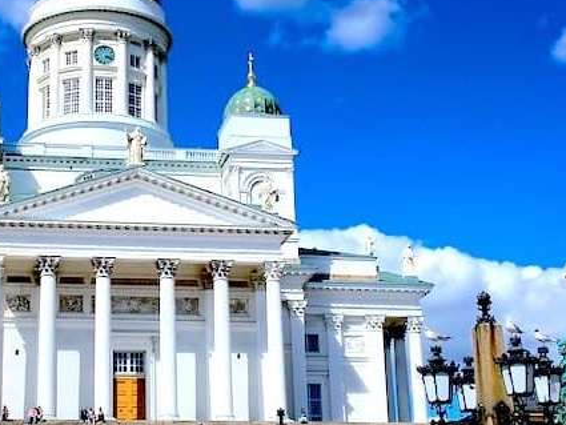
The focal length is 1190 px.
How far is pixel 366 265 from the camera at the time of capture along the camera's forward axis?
6759 centimetres

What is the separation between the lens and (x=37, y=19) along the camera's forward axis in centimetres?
7348

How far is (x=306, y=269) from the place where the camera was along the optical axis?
64240mm

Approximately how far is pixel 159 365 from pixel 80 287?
5.71m

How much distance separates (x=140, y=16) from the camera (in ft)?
239

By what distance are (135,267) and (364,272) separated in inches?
609

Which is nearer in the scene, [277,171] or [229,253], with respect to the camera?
[229,253]

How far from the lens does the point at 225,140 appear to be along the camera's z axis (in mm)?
70432

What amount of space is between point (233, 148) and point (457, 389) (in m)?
55.7

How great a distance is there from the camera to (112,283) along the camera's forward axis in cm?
5832

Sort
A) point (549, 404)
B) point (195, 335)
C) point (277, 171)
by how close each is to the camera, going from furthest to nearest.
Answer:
point (277, 171)
point (195, 335)
point (549, 404)

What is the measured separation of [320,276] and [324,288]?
730 millimetres

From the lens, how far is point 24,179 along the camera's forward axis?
64862 mm

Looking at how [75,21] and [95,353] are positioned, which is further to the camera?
[75,21]

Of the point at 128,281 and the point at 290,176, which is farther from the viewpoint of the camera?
the point at 290,176

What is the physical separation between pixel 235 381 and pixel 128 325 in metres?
5.88

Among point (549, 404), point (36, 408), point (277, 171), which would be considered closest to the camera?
point (549, 404)

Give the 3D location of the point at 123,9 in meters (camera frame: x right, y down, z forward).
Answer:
(-9.78, -12.37, 72.23)

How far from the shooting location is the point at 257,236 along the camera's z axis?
5662 cm

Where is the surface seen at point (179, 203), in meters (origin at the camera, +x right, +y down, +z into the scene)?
(-4.96, -0.45, 56.37)

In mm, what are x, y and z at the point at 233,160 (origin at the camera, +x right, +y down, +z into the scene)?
(-2852, -2993, 68326)

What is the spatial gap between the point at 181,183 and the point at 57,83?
19305mm

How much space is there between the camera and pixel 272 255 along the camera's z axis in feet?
186
